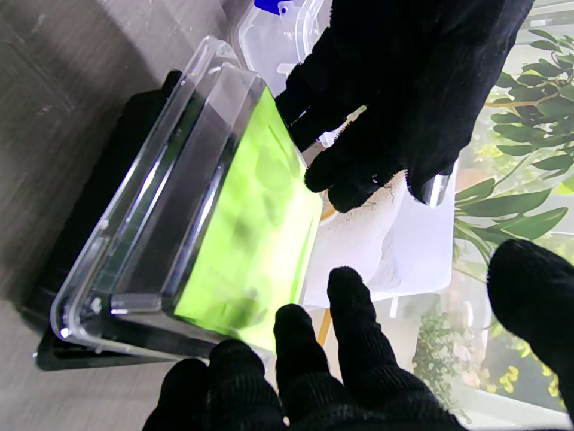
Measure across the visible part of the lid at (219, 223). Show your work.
True size ≈ 12.4 cm
Opposite edges: (145, 354), (280, 118)
Size in the image = sqrt((280 - 145)^2 + (354 - 118)^2) = 272 px
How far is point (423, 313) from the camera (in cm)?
36.5
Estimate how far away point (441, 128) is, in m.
0.138
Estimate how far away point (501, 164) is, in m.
0.419
